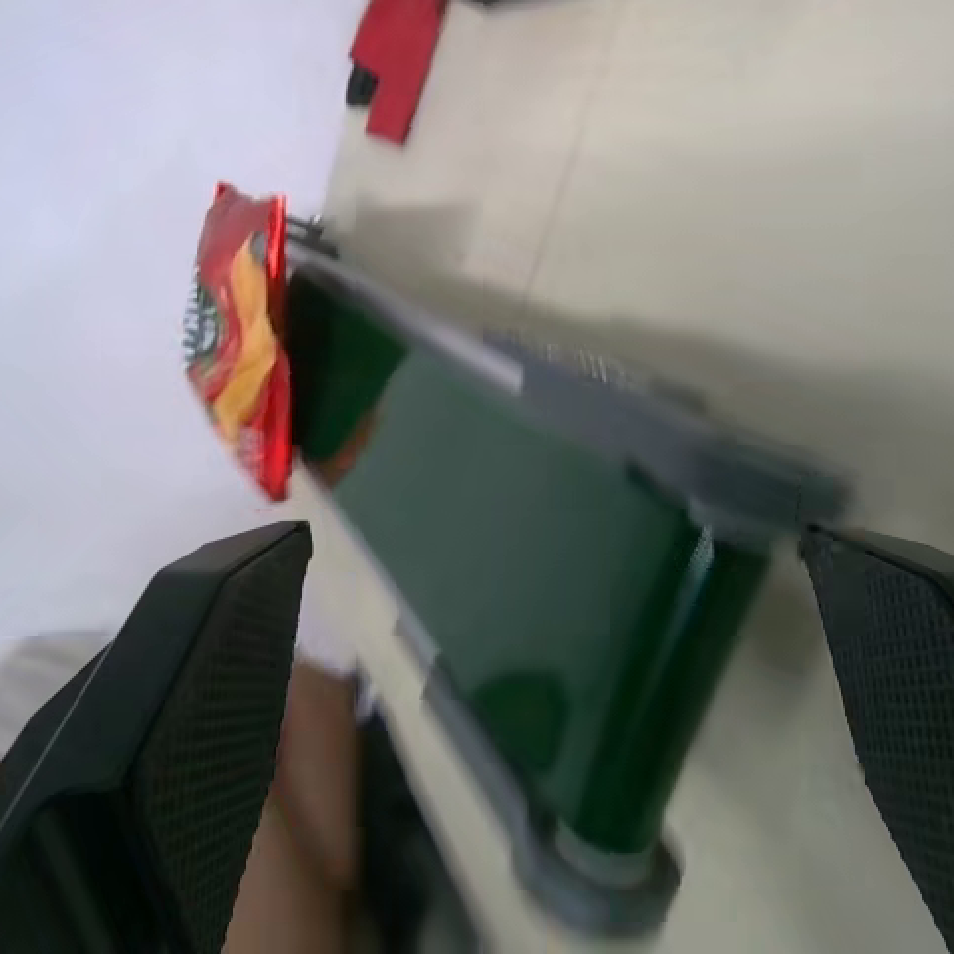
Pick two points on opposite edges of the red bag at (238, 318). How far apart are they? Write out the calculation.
Physical size ≈ 15.0 cm
Edge pixels: (238, 189), (238, 462)
Apparent size = 462 − 189 = 273 px
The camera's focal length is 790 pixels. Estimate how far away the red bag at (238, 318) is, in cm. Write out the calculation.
Distance = focal length × physical size ÷ apparent size = 790 × 15.0 ÷ 273 = 43.4 cm
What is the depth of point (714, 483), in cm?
13.3
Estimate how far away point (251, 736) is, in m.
0.078
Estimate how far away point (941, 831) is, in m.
0.072
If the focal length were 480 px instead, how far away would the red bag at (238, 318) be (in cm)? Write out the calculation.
Distance = focal length × physical size ÷ apparent size = 480 × 15.0 ÷ 273 = 26.4 cm
